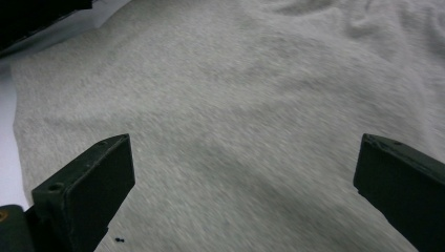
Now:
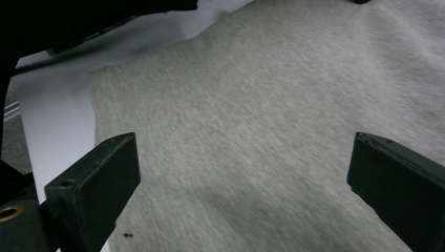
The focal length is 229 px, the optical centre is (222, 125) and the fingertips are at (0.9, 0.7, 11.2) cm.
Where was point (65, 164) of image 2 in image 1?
out of view
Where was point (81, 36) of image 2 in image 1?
[9, 38]
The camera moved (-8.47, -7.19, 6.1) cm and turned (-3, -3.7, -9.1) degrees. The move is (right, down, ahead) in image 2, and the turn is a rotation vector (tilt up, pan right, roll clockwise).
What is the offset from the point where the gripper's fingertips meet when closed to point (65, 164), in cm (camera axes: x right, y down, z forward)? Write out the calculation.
In image 1: out of view, so can't triangulate
Depth ≈ 16.1 cm
Right of the camera = (x − centre x) × depth / focal length = (65 − 222) × 16.1 / 229 = -11.0 cm
Down from the camera = (y − centre y) × depth / focal length = (164 − 125) × 16.1 / 229 = 2.7 cm
Offset = (right, down, depth) − fingertips = (-11.0, 2.7, 16.1) − (0.9, 0.7, 11.2) = (-11.9, 2.0, 4.9) cm
Would the fingertips close on that exact spot? no
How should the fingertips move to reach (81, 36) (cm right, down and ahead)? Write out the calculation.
In image 1: (9, 38)
Lens distortion: small
With the camera's turn undone = (9, 38) rotated by (3, 3.7, 9.1) degrees = (47, -2)
Disparity in y = -2 − 36 = -38 px
Pixels from centre = -2 − 125 = -127 px
Depth = (focal length × move down − pixels from centre × move ahead) / disparity = (229 × (-7.19) − (-127) × 6.1) / (-38) = (-1646.51 − (-774.7)) / (-38) = -871.81 / (-38) = 22.9 cm
Right of the camera ≈ -14.2 cm
Down from the camera ≈ -9.1 cm
Offset = (right, down, depth) − fingertips = (-14.2, -9.1, 22.9) − (0.9, 0.7, 11.2) = (-15.1, -9.8, 11.7) cm
Would the fingertips close on that exact spot? no
